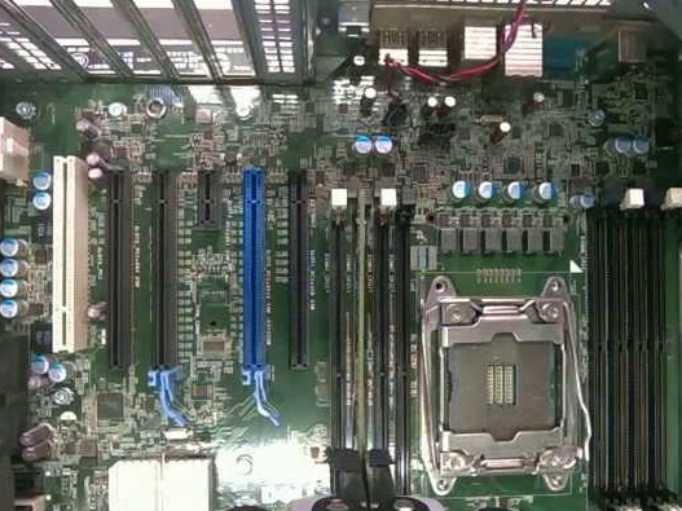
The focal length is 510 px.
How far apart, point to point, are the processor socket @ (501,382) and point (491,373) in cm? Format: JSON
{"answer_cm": 0.7}
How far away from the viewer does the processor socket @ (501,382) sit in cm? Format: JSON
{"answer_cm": 24.2}
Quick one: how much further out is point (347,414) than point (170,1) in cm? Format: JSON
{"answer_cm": 6.2}
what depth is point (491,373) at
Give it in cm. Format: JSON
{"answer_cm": 24.2}
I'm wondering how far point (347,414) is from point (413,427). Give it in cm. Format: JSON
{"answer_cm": 3.2}
